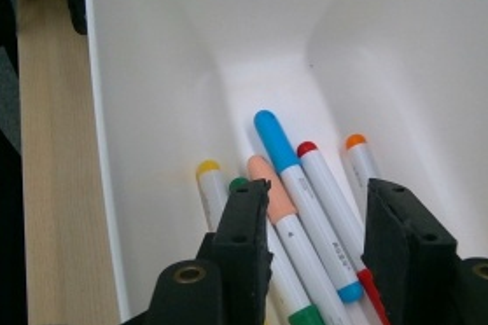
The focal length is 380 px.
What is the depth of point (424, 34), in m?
0.247
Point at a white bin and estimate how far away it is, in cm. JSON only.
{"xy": [487, 72], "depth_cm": 20.4}
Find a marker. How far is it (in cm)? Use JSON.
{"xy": [334, 257], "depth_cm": 22.1}
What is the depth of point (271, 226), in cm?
23.1
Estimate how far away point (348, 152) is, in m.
0.251
